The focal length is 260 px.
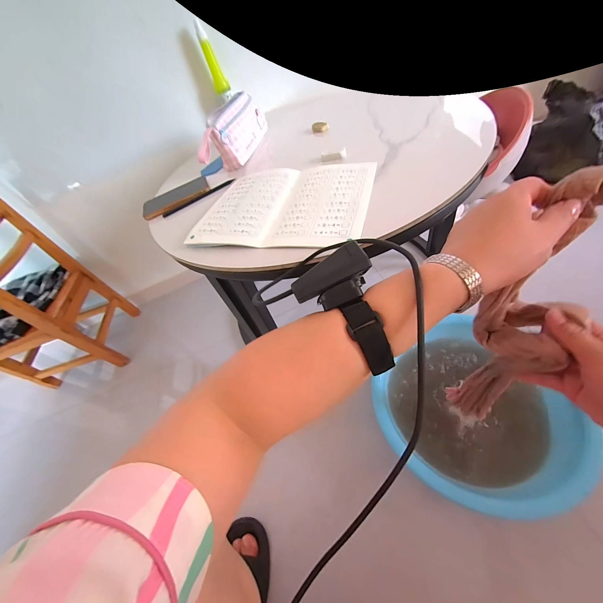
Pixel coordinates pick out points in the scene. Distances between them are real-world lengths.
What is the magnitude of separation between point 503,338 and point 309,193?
0.34 meters

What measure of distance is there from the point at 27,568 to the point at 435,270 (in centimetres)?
27.5

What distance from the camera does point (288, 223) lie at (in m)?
0.39

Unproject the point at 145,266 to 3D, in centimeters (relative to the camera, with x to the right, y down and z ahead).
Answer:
(-67.9, -15.3, 111.8)

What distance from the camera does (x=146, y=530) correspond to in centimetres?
12.7

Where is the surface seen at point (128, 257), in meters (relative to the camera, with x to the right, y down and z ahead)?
(-0.713, -0.183, 1.065)

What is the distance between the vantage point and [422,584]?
1.582 ft

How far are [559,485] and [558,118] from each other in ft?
3.45

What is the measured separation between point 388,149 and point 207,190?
36.4 centimetres

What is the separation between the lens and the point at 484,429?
0.50 m

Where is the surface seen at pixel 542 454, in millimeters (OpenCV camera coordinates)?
(449, 285, 481)

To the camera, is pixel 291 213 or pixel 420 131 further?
pixel 420 131

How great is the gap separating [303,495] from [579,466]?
1.669ft

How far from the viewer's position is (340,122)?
59.3cm

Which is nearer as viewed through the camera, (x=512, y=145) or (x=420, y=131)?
(x=420, y=131)

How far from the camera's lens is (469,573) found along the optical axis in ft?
1.50

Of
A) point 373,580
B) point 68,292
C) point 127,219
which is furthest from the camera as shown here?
point 127,219

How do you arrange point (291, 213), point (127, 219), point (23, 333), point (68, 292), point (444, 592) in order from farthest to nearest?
point (127, 219), point (68, 292), point (23, 333), point (444, 592), point (291, 213)

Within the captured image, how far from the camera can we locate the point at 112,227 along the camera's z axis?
1019 mm

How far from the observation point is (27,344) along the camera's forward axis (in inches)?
30.89

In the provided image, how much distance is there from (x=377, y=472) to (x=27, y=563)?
0.65 m

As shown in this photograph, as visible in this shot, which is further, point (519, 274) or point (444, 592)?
point (444, 592)

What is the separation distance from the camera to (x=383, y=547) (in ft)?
1.76
